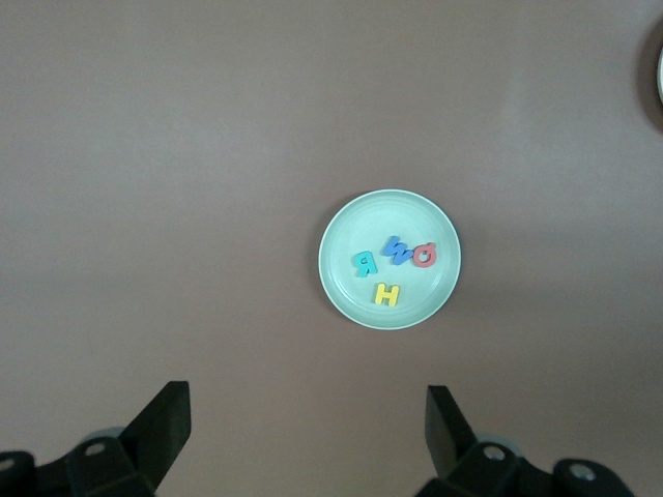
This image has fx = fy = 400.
in-plane offset from the tool axis to the plate near x=390, y=243:
right by 8.9 centimeters and up by 3.9 centimeters
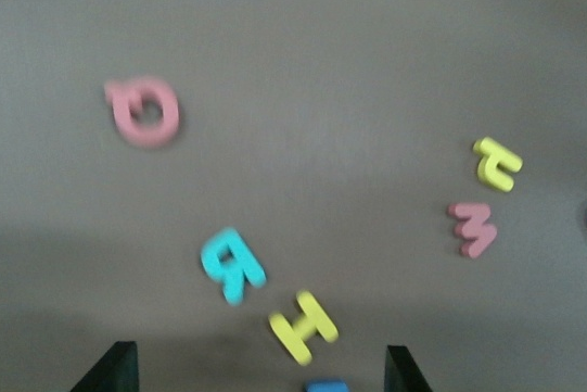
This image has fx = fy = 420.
in-plane offset from the tool axis to the small pink letter near x=127, y=96:
left by 7.4 centimeters and up by 11.5 centimeters
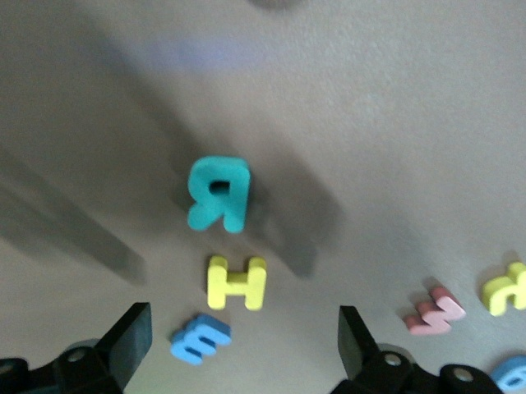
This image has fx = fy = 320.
in-plane offset from the tool axis to the teal letter near x=219, y=180:
left by 0.9 centimeters and up by 7.3 centimeters
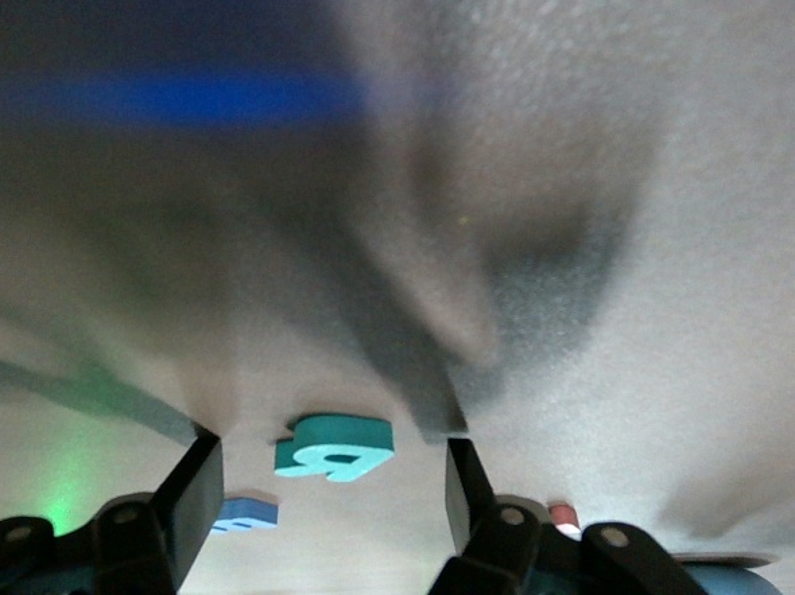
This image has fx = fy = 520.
in-plane offset from the tool axis to the teal letter near x=341, y=447:
right by 0.4 centimeters and up by 2.2 centimeters
